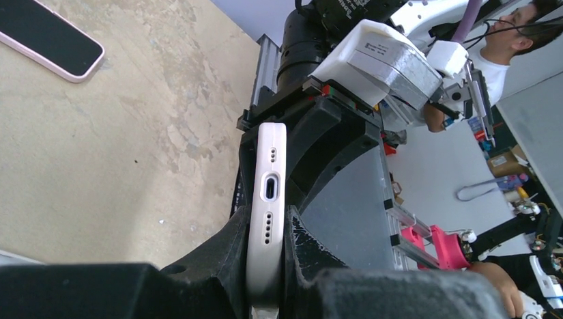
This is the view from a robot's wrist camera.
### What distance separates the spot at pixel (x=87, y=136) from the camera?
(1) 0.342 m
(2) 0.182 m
1

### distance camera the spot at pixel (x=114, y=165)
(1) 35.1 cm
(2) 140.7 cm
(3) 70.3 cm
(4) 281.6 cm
1

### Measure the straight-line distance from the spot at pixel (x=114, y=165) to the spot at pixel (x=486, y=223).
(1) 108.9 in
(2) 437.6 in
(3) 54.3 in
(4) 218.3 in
1

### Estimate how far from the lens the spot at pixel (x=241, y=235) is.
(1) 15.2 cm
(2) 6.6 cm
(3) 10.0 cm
3

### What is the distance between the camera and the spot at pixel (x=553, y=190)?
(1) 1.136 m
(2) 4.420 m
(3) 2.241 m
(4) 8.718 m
3

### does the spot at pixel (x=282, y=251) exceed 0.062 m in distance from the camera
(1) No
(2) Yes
2

